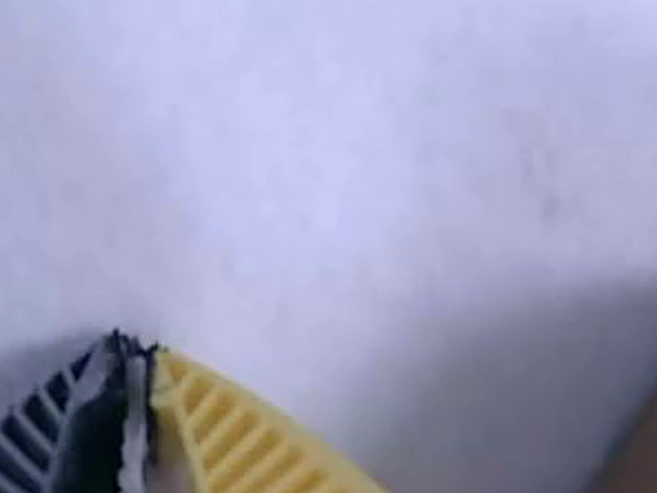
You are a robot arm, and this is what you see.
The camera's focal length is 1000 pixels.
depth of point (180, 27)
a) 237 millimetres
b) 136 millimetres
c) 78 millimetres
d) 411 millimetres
b

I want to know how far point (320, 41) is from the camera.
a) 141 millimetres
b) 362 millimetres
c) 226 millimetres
a

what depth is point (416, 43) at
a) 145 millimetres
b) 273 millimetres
a

